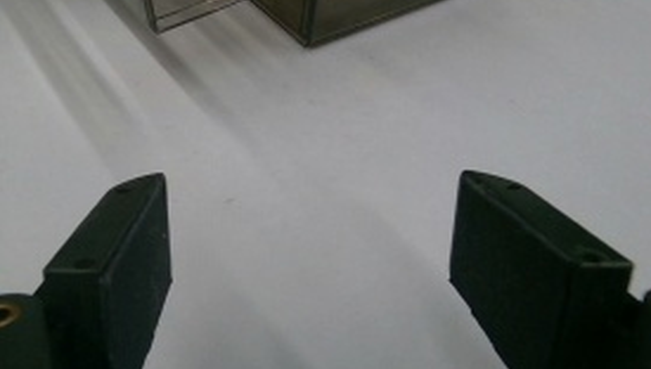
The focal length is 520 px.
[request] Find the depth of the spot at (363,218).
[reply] ~17.2 cm.
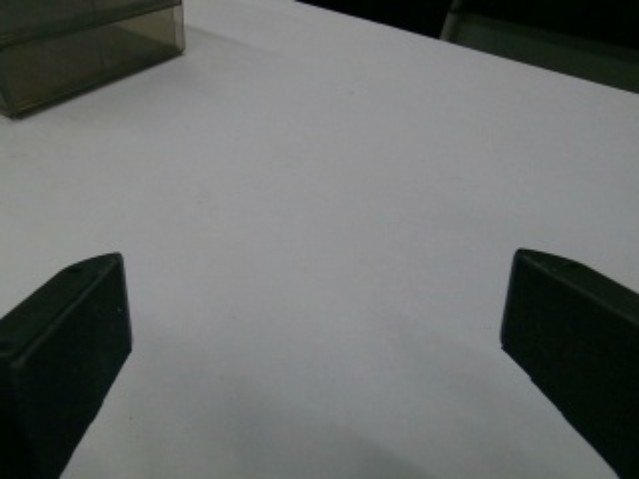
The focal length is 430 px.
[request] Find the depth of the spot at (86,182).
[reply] ~18.5 cm.
